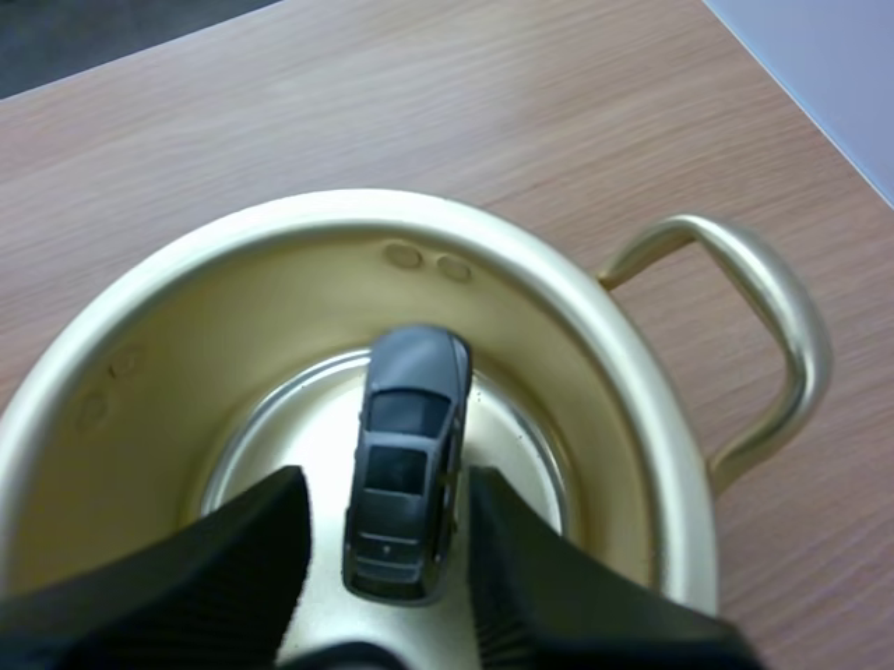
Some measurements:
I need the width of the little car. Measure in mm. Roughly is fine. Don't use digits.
Twenty-three millimetres
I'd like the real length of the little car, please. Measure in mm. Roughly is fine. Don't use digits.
Sixty millimetres
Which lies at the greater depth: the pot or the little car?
The pot
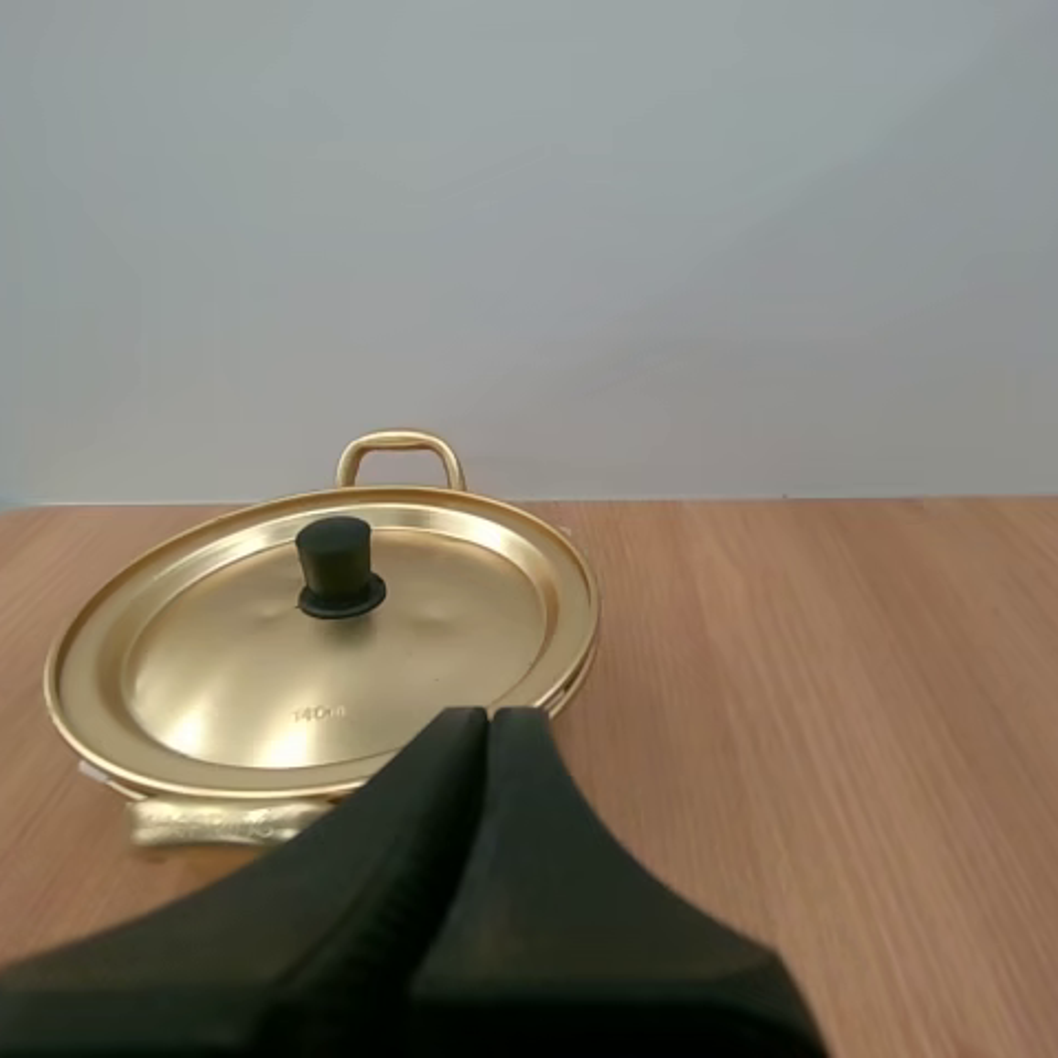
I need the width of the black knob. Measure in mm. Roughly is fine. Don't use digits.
Twenty millimetres
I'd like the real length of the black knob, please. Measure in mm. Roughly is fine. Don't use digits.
Thirty-one millimetres
